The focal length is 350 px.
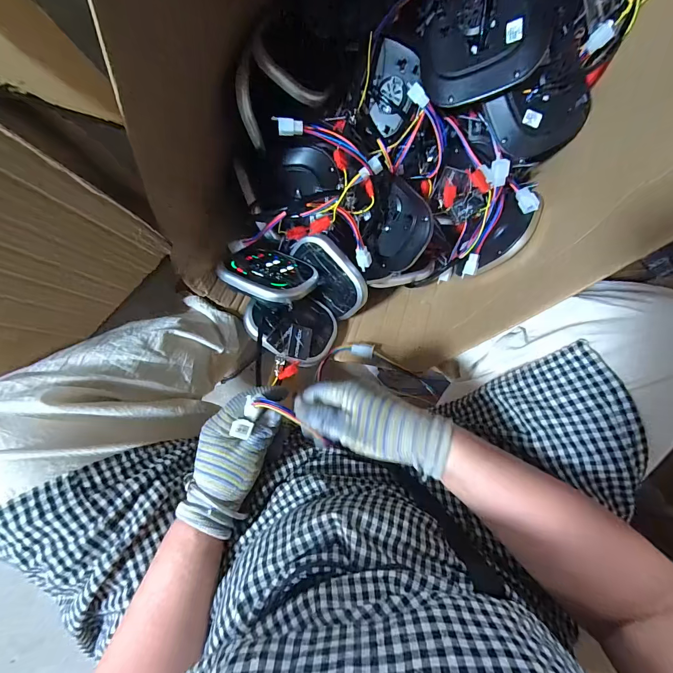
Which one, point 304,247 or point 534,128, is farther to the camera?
point 304,247

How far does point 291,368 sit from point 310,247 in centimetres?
19.4

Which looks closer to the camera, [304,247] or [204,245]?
[204,245]

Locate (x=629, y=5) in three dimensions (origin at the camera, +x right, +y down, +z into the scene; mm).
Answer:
(367, -414, 441)

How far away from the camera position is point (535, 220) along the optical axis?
0.47m

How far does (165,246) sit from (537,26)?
487 mm

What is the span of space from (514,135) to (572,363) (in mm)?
320

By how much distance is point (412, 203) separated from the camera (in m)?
0.49

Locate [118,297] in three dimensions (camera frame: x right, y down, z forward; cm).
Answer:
(-26.6, -4.8, 42.9)

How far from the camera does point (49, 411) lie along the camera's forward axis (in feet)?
1.08

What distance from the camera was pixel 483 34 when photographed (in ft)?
1.34

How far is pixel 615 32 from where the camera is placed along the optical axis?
45.2 cm

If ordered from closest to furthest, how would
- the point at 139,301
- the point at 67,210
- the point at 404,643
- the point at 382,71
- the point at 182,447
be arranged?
the point at 404,643 → the point at 67,210 → the point at 182,447 → the point at 382,71 → the point at 139,301

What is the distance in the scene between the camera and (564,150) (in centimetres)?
49.0

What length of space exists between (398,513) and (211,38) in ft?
1.81

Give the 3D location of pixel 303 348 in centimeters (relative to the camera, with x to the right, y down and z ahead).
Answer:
(-5.1, 1.9, 53.6)

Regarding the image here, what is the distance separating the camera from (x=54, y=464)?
0.32 m

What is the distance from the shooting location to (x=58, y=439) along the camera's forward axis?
1.086 feet

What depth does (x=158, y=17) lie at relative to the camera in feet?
1.22

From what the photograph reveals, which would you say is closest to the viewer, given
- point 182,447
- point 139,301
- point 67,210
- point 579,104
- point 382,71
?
point 67,210

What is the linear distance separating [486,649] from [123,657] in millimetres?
273

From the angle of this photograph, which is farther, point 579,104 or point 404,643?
point 579,104

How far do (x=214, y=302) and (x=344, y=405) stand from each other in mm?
306
